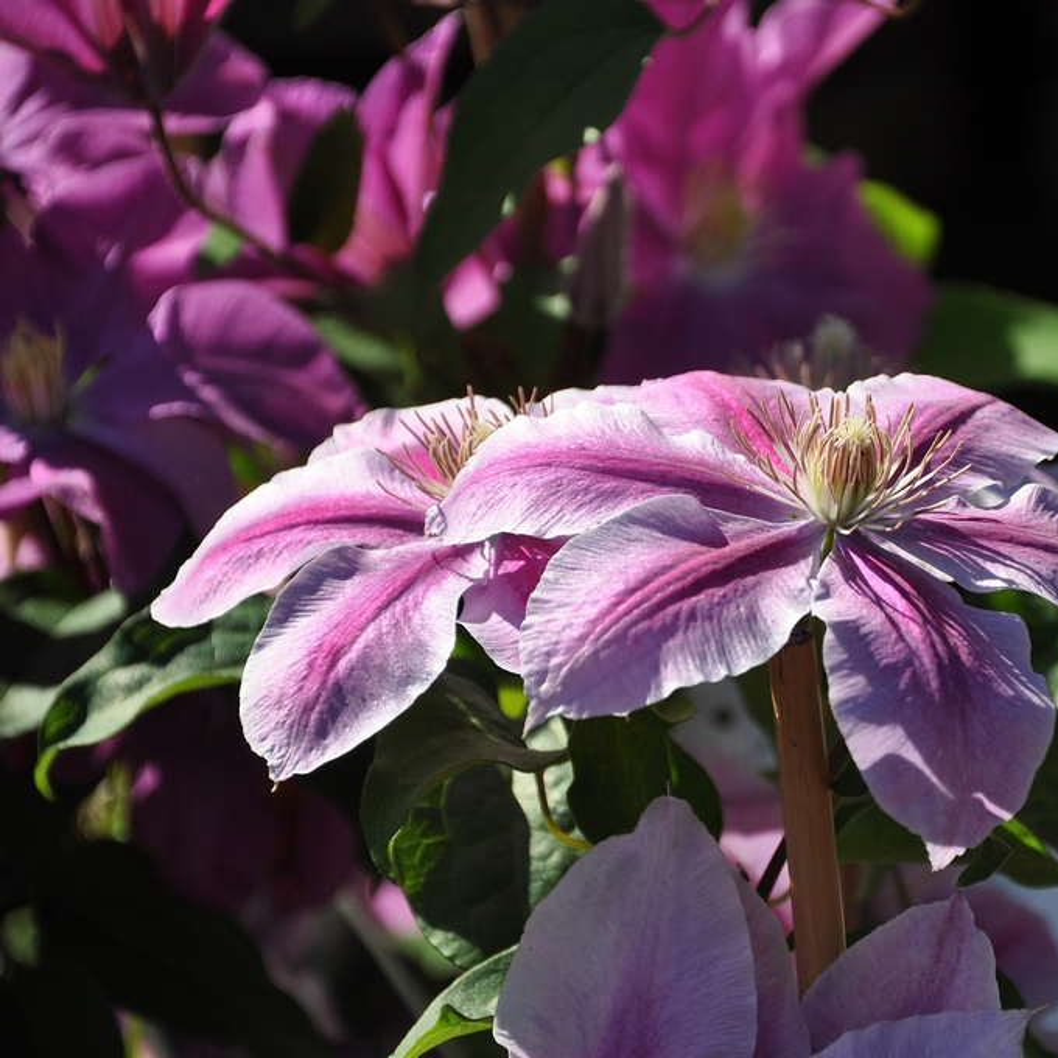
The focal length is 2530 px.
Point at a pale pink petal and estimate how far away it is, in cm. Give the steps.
Location: (593, 475)
Opposite edges: (453, 487), (752, 465)
Span in the image = sqrt((752 - 453)^2 + (487 - 465)^2) = 300 px
Physical span: about 5.4 cm
Depth = focal length * physical span / span in the image = 2530 * 5.4 / 300 = 45.5 cm
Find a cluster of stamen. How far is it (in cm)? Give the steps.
Location: (854, 462)
Opposite edges: (744, 441), (945, 483)
Span in the image = sqrt((945 - 744)^2 + (483 - 441)^2) = 205 px
Physical span: about 3.9 cm
Depth = focal length * physical span / span in the image = 2530 * 3.9 / 205 = 48.1 cm
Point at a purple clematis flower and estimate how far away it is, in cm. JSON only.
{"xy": [822, 550], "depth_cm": 47.2}
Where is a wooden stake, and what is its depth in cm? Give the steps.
Location: (808, 806)
Opposite edges: (798, 624), (805, 991)
Span in the image = sqrt((805 - 798)^2 + (991 - 624)^2) = 367 px
Physical span: about 6.8 cm
Depth = focal length * physical span / span in the image = 2530 * 6.8 / 367 = 46.9 cm
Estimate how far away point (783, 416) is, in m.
0.497
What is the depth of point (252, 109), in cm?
64.8
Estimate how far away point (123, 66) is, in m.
0.582
